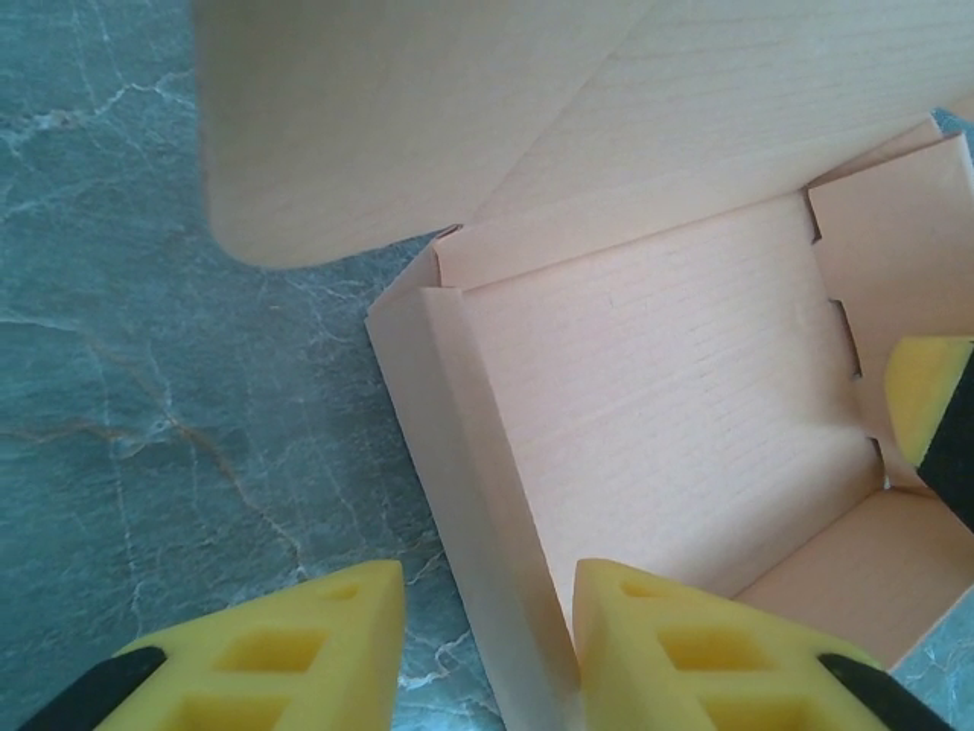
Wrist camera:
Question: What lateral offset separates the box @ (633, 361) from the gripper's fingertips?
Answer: Right by 3.5cm

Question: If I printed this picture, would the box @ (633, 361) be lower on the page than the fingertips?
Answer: No

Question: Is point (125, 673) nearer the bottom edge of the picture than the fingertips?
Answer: Yes

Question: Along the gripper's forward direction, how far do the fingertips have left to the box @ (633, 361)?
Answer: 6.3cm

